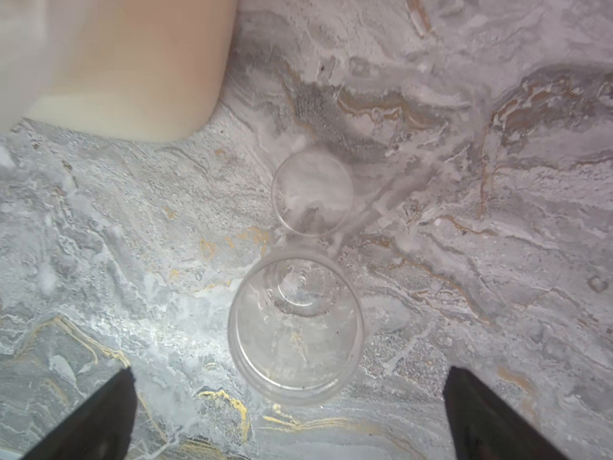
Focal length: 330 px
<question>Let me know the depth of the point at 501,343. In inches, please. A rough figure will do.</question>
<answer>11</answer>
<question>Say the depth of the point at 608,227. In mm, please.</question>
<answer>267</answer>
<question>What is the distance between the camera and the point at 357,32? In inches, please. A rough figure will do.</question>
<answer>10</answer>
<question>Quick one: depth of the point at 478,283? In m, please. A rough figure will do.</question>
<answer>0.27</answer>
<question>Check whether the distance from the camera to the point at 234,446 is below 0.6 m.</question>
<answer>Yes</answer>
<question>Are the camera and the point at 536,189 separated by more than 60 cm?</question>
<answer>No</answer>
